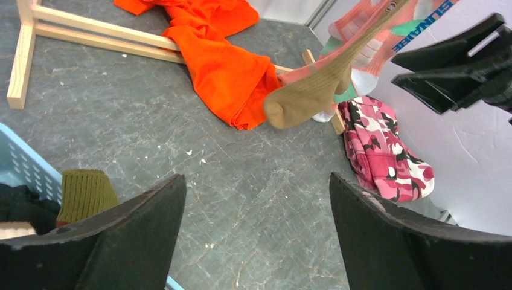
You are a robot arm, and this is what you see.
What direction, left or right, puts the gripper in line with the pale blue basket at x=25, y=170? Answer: left
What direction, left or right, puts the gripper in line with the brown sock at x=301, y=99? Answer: right
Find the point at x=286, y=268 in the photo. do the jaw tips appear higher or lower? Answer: higher
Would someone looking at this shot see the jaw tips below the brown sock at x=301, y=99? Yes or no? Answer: yes
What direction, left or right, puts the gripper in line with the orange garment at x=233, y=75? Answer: left
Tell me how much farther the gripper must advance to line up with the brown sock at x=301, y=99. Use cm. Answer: 26.4
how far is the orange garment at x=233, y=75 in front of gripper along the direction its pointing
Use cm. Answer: 34.1
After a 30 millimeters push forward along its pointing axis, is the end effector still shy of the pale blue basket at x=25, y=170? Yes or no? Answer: yes
